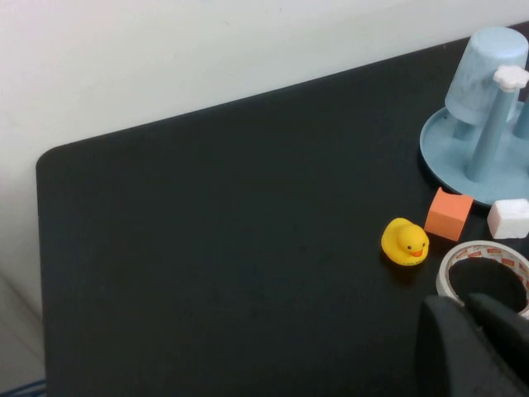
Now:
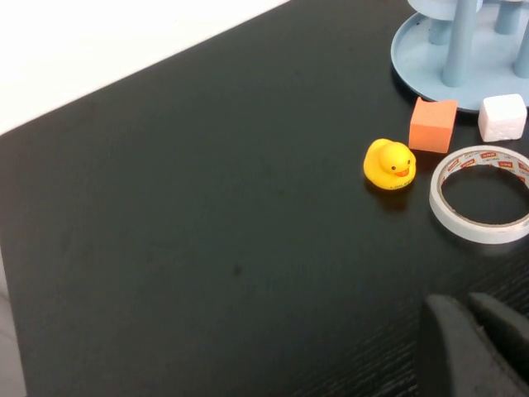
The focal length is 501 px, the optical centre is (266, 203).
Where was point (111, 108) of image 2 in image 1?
[160, 142]
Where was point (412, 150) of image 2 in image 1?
[426, 232]
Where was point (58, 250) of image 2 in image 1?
[94, 265]
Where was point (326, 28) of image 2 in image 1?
[364, 105]
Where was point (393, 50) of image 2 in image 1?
[421, 138]
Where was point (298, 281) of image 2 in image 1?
[308, 334]
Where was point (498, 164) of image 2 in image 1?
[501, 260]
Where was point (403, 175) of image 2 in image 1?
[417, 256]
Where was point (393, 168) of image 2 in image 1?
[409, 247]
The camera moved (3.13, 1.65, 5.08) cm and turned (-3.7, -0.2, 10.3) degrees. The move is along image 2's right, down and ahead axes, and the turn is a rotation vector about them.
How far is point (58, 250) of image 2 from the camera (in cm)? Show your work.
Match in image 1: (94, 265)
Lens distortion: small
Corrected for the turn = (94, 265) rotated by (3.7, 0.2, -10.3) degrees = (108, 262)
Disparity in x = 108 - 58 = 50 px
Pixels from centre = 108 - 266 = -158 px
Depth = (focal length · move right - pixels from centre · move ahead) / disparity = (501 · 3.13 - (-158) · 5.08) / 50 = (1568.13 - (-802.64)) / 50 = 2370.77 / 50 = 47.4 cm
